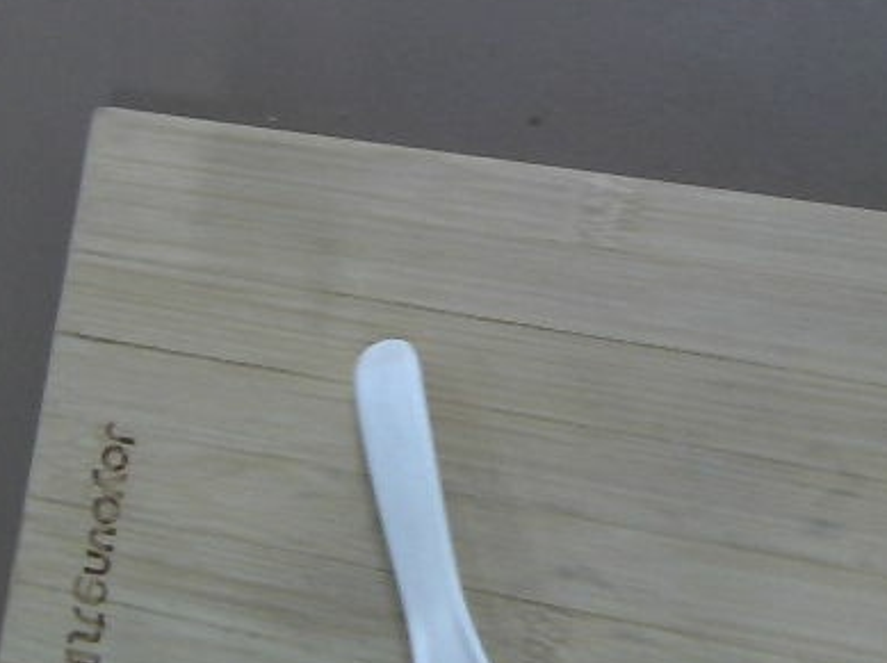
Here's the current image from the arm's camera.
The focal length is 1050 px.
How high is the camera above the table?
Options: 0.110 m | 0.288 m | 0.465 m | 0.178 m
0.288 m
